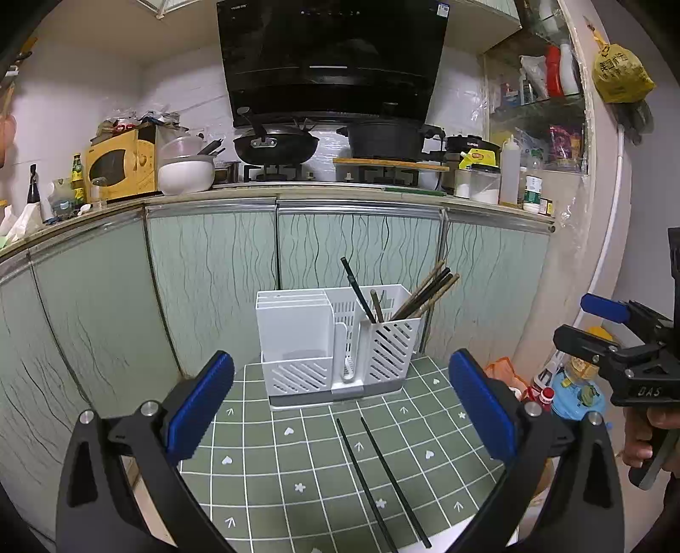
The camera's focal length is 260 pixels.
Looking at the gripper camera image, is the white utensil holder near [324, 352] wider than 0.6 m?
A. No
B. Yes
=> A
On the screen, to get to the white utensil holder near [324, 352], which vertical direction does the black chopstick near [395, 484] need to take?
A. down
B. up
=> B
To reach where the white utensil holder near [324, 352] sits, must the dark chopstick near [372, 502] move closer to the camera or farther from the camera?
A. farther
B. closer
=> A
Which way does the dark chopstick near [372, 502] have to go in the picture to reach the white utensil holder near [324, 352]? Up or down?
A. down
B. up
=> B
